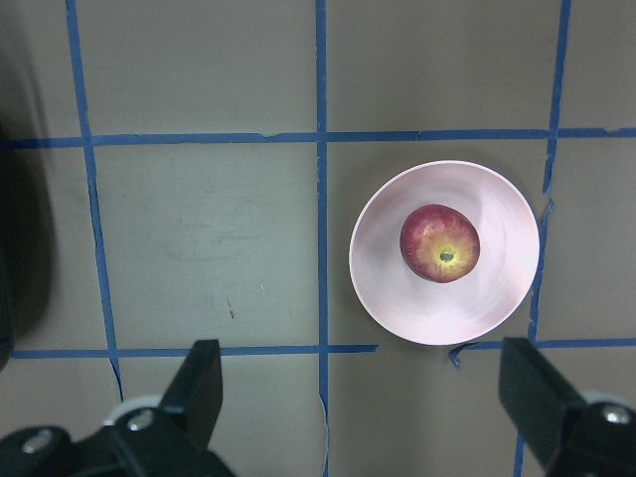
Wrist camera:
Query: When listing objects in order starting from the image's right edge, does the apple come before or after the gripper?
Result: Before.
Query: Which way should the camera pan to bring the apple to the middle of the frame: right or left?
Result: Right.
